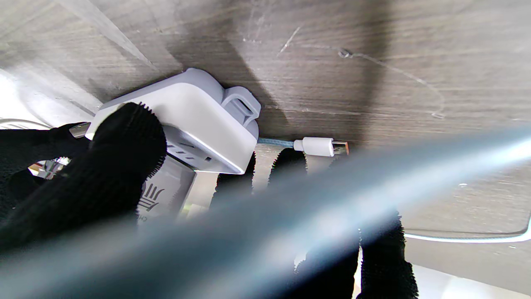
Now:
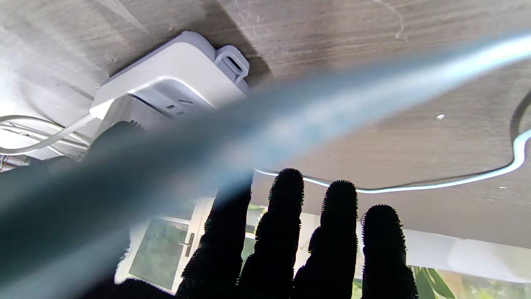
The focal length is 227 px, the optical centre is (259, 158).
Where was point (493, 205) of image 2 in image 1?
[499, 258]
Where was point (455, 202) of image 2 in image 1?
[459, 250]
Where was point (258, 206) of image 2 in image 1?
hidden
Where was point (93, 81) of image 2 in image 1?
[94, 101]
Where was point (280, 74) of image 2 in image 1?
[296, 126]
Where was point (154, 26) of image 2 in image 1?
[165, 66]
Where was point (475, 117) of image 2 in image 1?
[500, 190]
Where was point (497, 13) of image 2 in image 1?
out of view
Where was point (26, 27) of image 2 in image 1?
[27, 46]
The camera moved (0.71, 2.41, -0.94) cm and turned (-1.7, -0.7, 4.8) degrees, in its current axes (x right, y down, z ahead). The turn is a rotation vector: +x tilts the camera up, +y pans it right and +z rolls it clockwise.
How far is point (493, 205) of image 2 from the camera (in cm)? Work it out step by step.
Same point in image 1: (499, 258)
Lens distortion: too large to triangulate
Depth by eye ≈ 22.5 cm
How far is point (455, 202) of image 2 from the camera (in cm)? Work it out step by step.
Same point in image 1: (459, 250)
Lens distortion: small
Corrected for the turn = (459, 250) rotated by (1.7, 0.7, -4.8) degrees = (469, 226)
Disparity in y = 226 - 202 = 24 px
Pixels from centre = 226 - 158 = 68 px
Depth = (focal length · move down - pixels from centre · move ahead) / disparity = (227 · 2.41 - 68 · (-0.94)) / 24 = (547.07 - (-63.92)) / 24 = 610.99 / 24 = 25.5 cm
